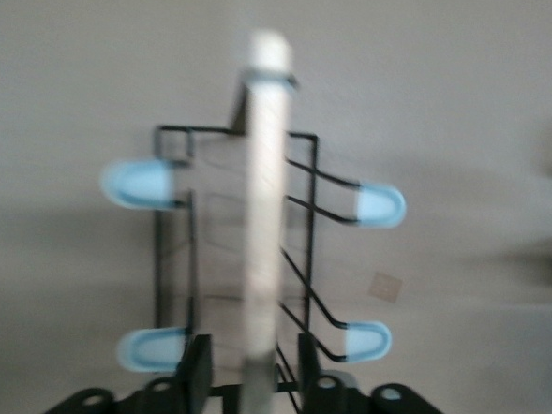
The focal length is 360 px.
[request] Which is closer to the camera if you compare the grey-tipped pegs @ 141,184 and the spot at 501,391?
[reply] The grey-tipped pegs @ 141,184 is closest.
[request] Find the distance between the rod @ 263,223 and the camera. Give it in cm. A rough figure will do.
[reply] The camera is 15 cm from the rod @ 263,223.
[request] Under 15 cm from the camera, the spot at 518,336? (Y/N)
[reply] N.
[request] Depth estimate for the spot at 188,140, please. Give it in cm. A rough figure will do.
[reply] About 30 cm.
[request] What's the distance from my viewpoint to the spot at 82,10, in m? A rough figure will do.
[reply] It's 0.28 m away.
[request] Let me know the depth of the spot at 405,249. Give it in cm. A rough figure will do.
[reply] It's roughly 34 cm from the lens.
